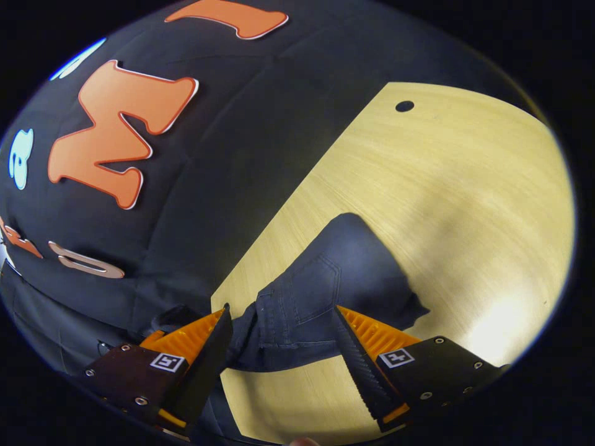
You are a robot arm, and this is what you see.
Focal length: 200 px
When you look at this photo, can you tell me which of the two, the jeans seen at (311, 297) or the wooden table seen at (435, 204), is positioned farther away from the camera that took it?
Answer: jeans
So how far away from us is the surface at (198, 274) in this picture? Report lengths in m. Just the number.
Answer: 0.556
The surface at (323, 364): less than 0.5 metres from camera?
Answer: Yes
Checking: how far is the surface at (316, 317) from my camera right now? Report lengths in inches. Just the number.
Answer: 11.7
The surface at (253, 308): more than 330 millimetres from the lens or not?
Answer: Yes
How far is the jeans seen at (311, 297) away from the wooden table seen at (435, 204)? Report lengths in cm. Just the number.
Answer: 26.7
